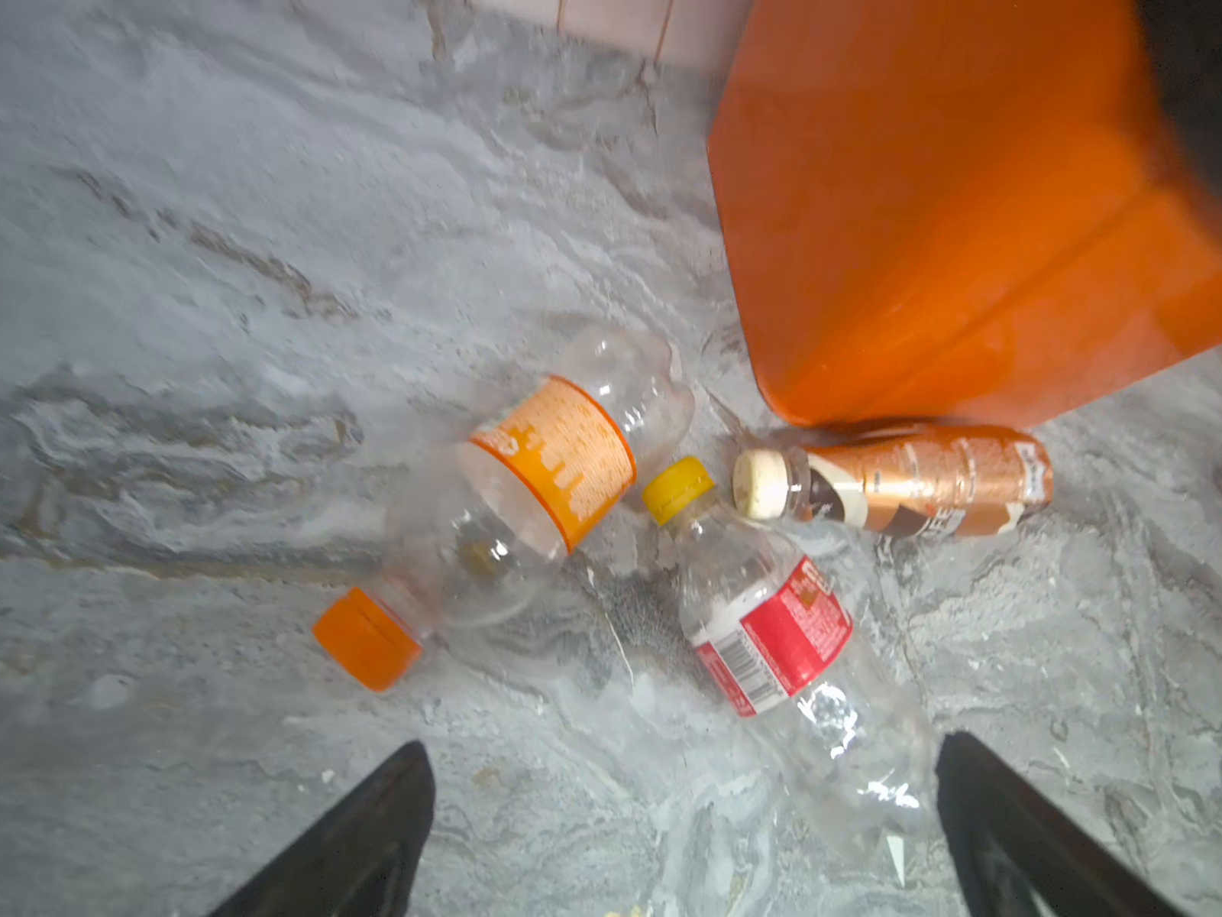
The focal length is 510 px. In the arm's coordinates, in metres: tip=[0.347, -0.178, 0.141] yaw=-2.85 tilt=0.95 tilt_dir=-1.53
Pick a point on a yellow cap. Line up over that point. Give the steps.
Yellow cap: at (681, 485)
Going straight down, the gripper lands at: (570, 752)
Error right in the picture: about 0.030 m
Error up in the picture: about 0.092 m
Picture right, in the arm's axes = (cos(yaw), sin(yaw)) = (cos(-2.85), sin(-2.85)) = (-0.958, -0.287)
Picture up, in the arm's axes = (-sin(yaw), cos(yaw)) = (0.287, -0.958)
Move = error right * picture right + error up * picture up = 0.030 * (-0.958, -0.287) + 0.092 * (0.287, -0.958) = (-0.002, -0.097) m
Target = tip + move = (0.347, -0.178) + (-0.002, -0.097) = (0.345, -0.275) m
Length of the move = sqrt((-0.002)^2 + (-0.097)^2) = 0.097 m
Lined up before the move (within 0.02 m)? 0.097 >= 0.02, so no
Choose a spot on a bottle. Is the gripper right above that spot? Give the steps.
Bottle: at (488, 520)
Going straight down, the gripper lands at: (570, 752)
Error right in the picture: about -0.042 m
Error up in the picture: about 0.067 m
Picture right, in the arm's axes = (cos(yaw), sin(yaw)) = (cos(-2.85), sin(-2.85)) = (-0.958, -0.287)
Picture up, in the arm's axes = (-sin(yaw), cos(yaw)) = (0.287, -0.958)
Move = error right * picture right + error up * picture up = -0.042 * (-0.958, -0.287) + 0.067 * (0.287, -0.958) = (0.059, -0.052) m
Target = tip + move = (0.347, -0.178) + (0.059, -0.052) = (0.406, -0.230) m
Length of the move = sqrt(0.059^2 + (-0.052)^2) = 0.079 m
Lined up (within 0.02 m)? 0.079 >= 0.02, so no
